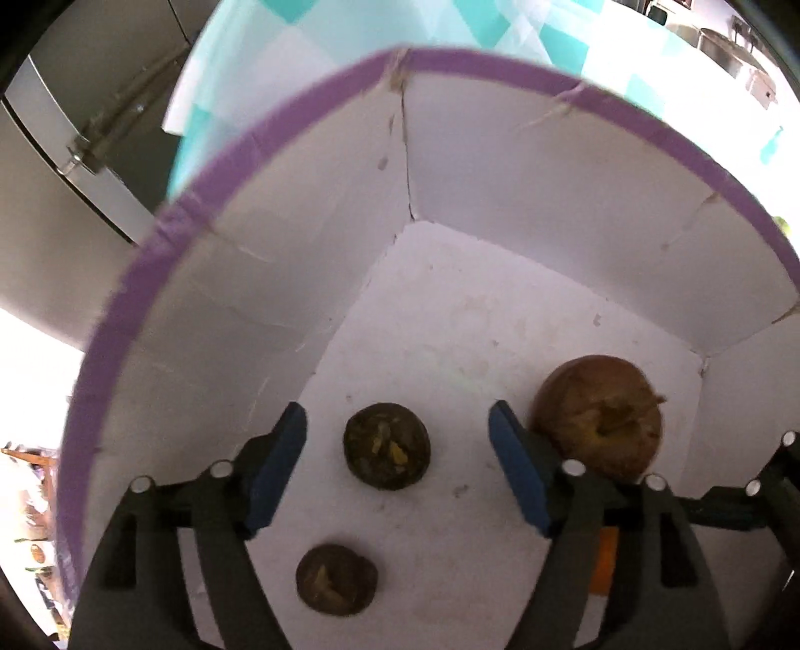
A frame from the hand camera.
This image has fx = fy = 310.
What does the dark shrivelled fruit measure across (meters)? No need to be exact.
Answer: 0.04 m
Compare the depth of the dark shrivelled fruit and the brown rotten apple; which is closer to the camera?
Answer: the brown rotten apple
